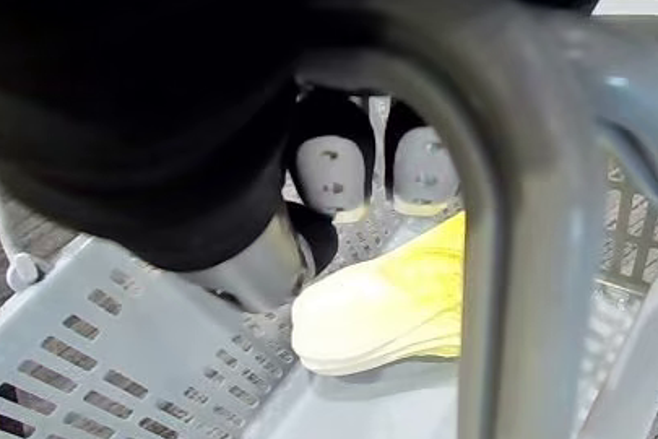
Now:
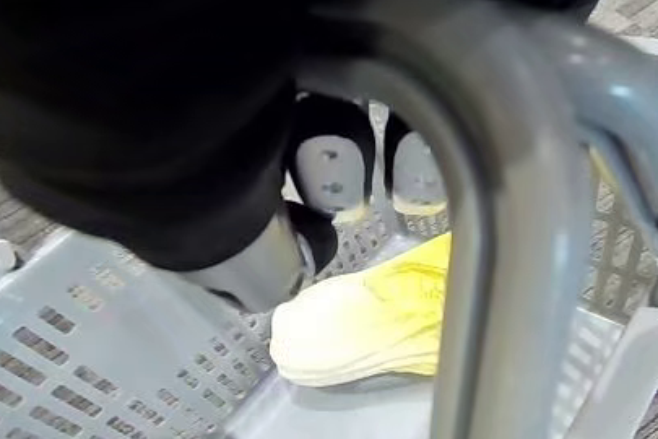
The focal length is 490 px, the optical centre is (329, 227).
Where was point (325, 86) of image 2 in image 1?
on the gripper
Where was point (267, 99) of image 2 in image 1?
on the gripper
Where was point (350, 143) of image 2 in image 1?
on the gripper
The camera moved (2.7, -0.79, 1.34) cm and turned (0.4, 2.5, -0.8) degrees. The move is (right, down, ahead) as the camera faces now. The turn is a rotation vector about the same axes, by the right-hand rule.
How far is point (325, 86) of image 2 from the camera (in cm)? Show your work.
Same point in image 1: it moves with the camera, so can't triangulate
Depth ~ 7.1 cm
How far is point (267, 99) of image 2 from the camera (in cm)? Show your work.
Same point in image 1: it moves with the camera, so can't triangulate
Depth ~ 6.9 cm
